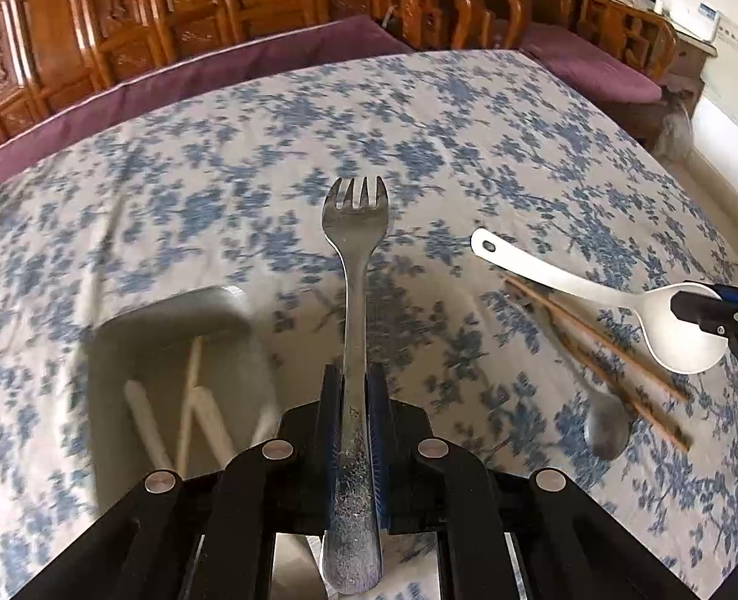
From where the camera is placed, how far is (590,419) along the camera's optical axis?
0.227 m

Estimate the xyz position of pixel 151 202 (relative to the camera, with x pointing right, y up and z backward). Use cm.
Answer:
(-23.3, 10.3, -35.0)

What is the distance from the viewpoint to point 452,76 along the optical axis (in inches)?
19.39

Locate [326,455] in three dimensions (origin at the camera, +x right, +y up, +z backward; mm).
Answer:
(-10, -36, -82)

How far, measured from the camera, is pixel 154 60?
0.844 m

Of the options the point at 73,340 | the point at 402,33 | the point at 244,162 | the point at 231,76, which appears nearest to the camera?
the point at 73,340

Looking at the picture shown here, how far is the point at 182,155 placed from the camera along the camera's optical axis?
39.4 cm

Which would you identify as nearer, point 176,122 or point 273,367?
point 273,367

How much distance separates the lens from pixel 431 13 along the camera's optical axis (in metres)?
0.689

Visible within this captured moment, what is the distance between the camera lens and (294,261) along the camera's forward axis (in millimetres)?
304

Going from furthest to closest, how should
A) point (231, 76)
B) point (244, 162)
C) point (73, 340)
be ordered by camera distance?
point (231, 76), point (244, 162), point (73, 340)

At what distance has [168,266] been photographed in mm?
303

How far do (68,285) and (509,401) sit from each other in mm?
406

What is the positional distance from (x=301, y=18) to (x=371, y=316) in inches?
42.86

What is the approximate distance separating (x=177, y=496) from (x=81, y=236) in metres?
0.401

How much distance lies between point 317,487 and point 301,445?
1.4 centimetres

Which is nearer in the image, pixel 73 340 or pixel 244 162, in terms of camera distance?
pixel 73 340

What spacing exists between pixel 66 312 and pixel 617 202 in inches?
22.79

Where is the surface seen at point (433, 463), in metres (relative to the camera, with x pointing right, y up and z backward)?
(0.014, -0.036, -0.077)

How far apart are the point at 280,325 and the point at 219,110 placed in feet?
1.167

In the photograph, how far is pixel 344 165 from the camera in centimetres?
37.0

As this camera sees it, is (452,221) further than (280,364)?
Yes

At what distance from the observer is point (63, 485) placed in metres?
0.193
